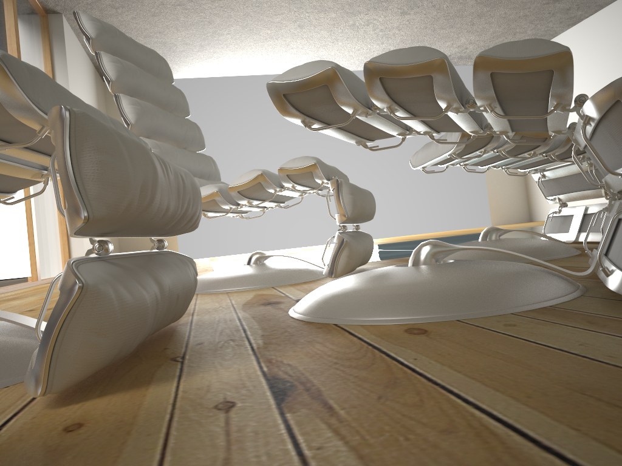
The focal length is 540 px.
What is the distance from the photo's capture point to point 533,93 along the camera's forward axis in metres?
0.78

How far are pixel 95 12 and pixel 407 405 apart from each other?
5486 mm

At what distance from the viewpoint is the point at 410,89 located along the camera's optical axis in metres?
0.82

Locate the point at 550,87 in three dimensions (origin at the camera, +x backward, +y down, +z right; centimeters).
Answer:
(-75, -18, 33)

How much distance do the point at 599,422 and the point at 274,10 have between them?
18.3ft

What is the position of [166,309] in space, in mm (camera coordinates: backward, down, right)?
(-806, 139, -216)

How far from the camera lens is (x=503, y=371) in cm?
49

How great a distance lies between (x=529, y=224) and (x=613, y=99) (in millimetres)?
6098

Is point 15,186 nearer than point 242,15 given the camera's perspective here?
Yes

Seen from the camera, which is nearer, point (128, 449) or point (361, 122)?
point (128, 449)

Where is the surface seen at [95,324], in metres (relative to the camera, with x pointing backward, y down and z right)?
(-0.55, 0.11, -0.22)

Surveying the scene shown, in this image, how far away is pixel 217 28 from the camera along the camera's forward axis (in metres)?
5.72

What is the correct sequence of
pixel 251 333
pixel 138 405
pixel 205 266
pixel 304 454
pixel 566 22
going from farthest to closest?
pixel 566 22 → pixel 205 266 → pixel 251 333 → pixel 138 405 → pixel 304 454

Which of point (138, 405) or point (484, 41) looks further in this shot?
point (484, 41)

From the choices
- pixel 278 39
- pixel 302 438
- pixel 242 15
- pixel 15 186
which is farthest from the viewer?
pixel 278 39

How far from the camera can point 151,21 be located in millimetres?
5383

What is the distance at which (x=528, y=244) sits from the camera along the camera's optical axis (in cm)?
165

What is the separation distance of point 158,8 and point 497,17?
383 centimetres

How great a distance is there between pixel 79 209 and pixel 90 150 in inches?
2.4

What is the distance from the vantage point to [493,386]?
455mm

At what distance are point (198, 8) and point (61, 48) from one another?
4.37ft

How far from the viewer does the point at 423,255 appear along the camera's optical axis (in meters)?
1.02

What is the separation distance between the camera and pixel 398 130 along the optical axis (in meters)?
1.15
